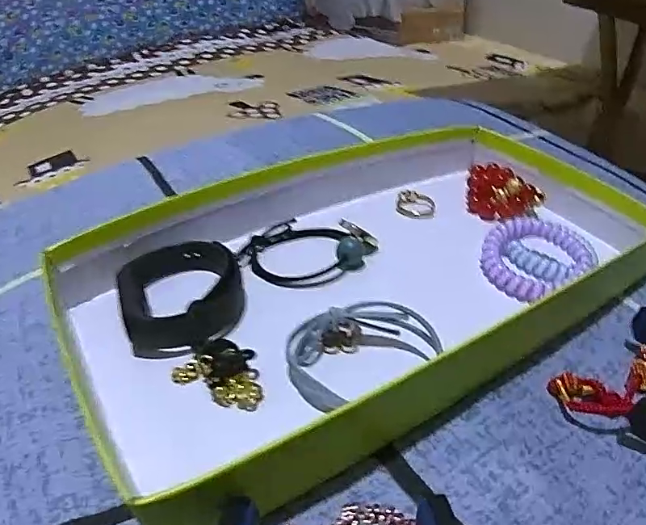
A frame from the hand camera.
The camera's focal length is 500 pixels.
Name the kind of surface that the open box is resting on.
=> A blue patterned cloth
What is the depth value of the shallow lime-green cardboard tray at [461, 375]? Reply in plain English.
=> Estimated at 14.8 cm.
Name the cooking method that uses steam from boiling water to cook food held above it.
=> Steaming
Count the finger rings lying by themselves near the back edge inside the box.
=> One
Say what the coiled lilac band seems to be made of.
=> It seems to be made of shiny plastic.
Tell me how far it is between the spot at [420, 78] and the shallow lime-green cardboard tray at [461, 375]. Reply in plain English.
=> 85.4 cm
